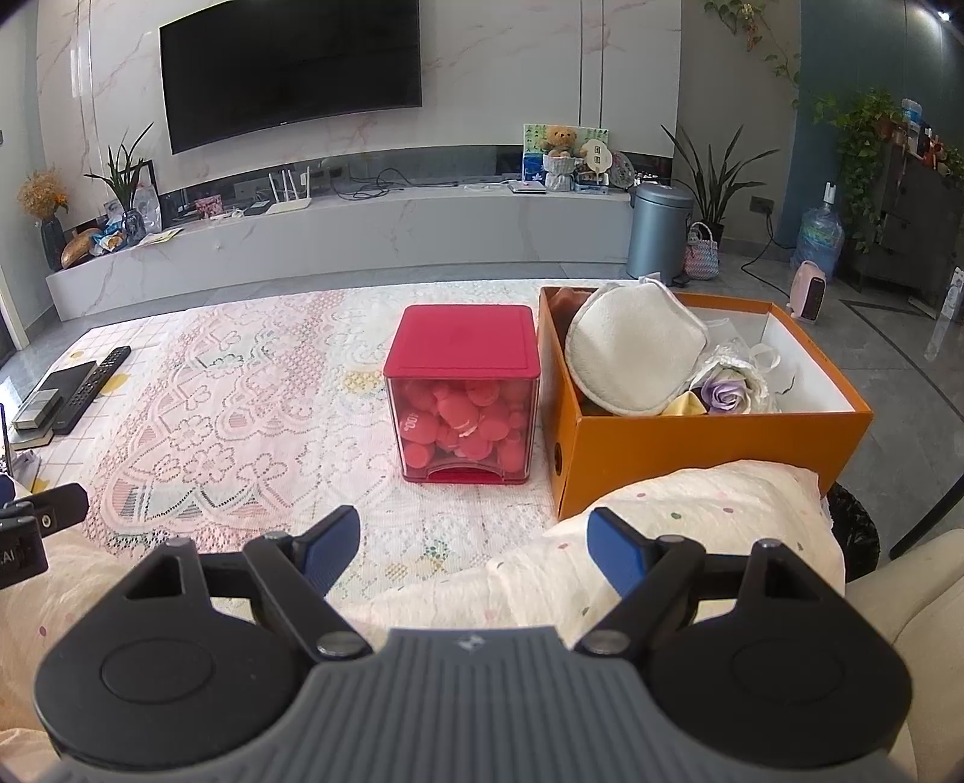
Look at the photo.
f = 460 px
How wide must the gripper open to fit around the box at (x=463, y=365)? Tell me briefly. Edge to edge, the box at (x=463, y=365) spans 117 mm.
What is the distance between the brown plush toy at (x=560, y=137) and the box at (x=463, y=365), measured point to point? Tell me briefly. From the brown plush toy at (x=560, y=137) to the box at (x=463, y=365) it is 1827 mm.
